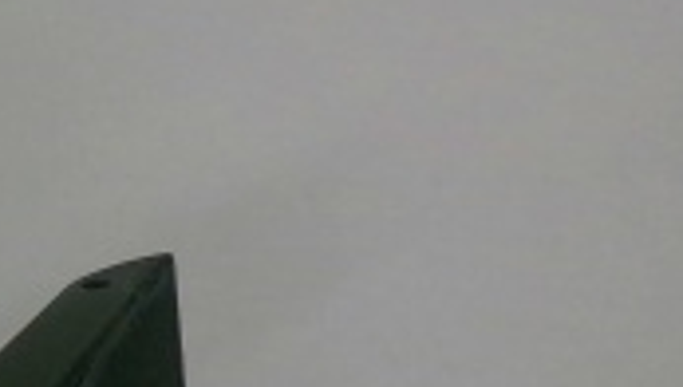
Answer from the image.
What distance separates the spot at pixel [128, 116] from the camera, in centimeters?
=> 22.5 centimeters
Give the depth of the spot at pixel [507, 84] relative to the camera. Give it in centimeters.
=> 26.5 centimeters
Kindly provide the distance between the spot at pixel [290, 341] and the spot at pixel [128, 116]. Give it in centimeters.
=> 7.1 centimeters
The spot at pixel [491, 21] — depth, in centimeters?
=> 27.6 centimeters
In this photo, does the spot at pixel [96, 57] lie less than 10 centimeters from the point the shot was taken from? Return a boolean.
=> false
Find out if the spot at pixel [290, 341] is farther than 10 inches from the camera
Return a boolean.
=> false
